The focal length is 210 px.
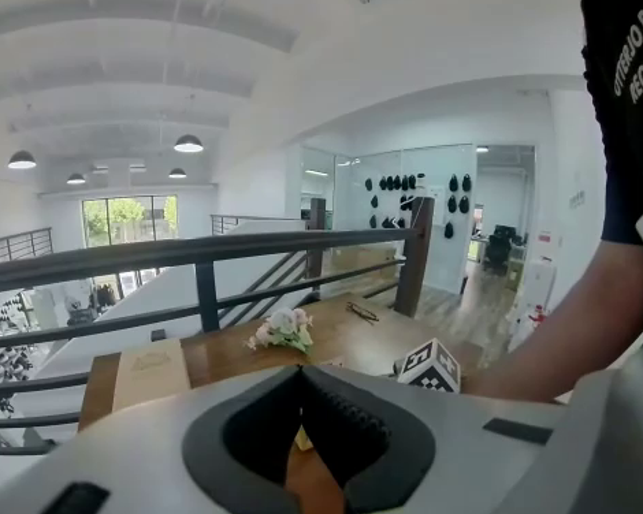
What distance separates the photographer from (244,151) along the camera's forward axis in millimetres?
4038

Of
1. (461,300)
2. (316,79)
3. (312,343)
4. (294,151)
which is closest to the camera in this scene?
(312,343)

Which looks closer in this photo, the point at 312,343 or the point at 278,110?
the point at 312,343

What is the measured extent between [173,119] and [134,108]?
3.104 feet

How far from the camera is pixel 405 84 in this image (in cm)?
155.1

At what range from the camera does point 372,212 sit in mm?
4314

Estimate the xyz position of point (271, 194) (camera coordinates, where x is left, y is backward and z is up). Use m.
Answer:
(0.935, -3.785, 1.198)

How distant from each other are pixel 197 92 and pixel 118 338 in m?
4.581

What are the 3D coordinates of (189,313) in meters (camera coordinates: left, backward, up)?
(0.436, -0.591, -0.189)

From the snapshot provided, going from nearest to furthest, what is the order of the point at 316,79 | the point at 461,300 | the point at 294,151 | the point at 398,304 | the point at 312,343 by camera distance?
the point at 312,343 → the point at 398,304 → the point at 316,79 → the point at 461,300 → the point at 294,151

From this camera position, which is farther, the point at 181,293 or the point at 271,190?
the point at 271,190

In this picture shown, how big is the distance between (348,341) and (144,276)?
870.8 centimetres

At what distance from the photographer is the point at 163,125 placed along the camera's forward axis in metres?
3.818

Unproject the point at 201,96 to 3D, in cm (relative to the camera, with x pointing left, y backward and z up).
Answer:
(241.8, -331.4, 346.1)

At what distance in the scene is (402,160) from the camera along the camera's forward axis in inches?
144.21

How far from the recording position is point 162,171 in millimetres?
4790

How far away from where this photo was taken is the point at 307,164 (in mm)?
4341

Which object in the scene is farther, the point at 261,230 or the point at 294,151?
the point at 294,151

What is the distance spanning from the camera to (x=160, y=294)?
1.673 metres

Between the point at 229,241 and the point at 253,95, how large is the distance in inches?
177.63

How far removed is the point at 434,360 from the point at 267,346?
0.440 meters

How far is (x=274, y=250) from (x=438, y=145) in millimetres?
3732

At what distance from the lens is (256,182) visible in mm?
4147
